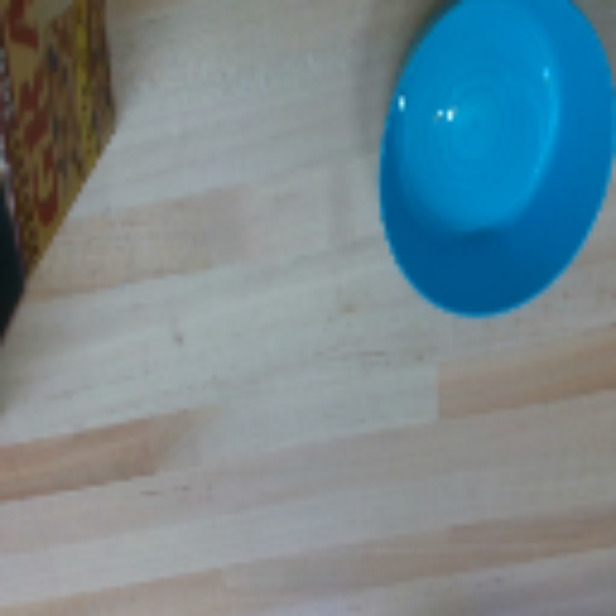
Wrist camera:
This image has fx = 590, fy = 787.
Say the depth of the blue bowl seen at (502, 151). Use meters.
About 0.373 m.
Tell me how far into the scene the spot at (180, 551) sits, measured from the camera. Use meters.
About 0.442 m.
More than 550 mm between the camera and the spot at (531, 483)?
No.
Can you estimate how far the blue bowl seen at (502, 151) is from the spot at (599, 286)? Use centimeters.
About 9.2 cm.
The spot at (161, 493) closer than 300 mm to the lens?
No.
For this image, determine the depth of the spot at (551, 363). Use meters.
About 0.399 m.
